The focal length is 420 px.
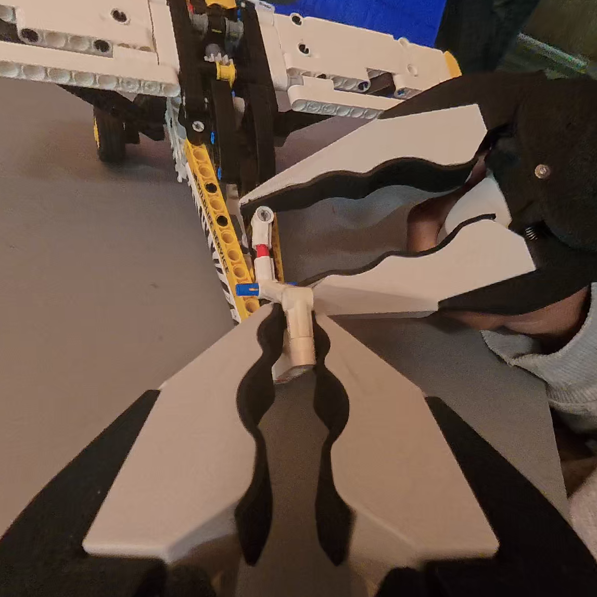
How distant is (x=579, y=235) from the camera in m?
0.16

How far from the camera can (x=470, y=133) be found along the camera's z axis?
0.17m

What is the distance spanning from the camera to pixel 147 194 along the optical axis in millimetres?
260

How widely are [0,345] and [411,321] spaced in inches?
8.27

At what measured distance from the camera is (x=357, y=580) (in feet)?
0.50

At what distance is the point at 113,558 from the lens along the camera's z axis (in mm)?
58

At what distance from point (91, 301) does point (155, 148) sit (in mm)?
130

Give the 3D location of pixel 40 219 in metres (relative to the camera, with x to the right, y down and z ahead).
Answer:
(-0.133, -0.038, 0.225)

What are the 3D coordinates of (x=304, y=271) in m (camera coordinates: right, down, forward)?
(0.004, -0.014, 0.257)

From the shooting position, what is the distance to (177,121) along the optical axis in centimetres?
19.2

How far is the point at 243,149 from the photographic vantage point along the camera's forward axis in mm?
192

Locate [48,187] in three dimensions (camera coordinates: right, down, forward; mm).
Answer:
(-137, -58, 242)

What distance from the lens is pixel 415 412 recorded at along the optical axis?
0.288 ft

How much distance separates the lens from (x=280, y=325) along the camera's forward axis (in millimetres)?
132
